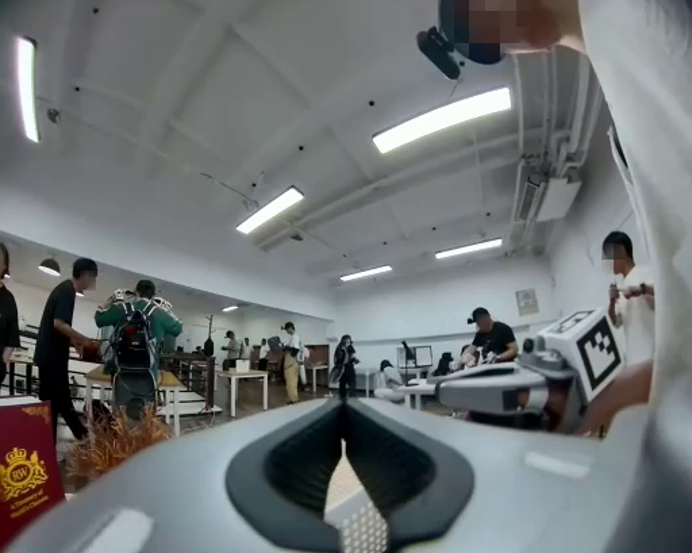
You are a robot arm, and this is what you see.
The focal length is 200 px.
### From where this photo was taken, how far away is the surface at column 327, row 292? Give it in meters. Roughly is fine. Number only.
5.6

### which is nearer, the surface at column 499, row 275 or the surface at column 238, row 372
surface at column 238, row 372

### Which is farther from the spot the photo was taken from, the surface at column 462, row 239 or the surface at column 287, row 176?
surface at column 462, row 239

### Find out if the surface at column 175, row 302 is farther than 9 m from the camera
No.

### Looking at this photo, what's the depth of the surface at column 487, row 238? Give it in meters. Roughly is fine. Number only.
3.7

### Estimate the true distance between the surface at column 487, row 238 and the surface at column 499, row 275. Give it in meters. Roughly is fine. Number only.
1.0

### Can you measure the surface at column 462, row 239 to the surface at column 327, row 292? Give it in meters. Roughly is fine. Number only.
3.6

### Now find how far the surface at column 287, row 176 is from the surface at column 175, row 302. Give it in meters. Roughly is fine. Number only.
5.2

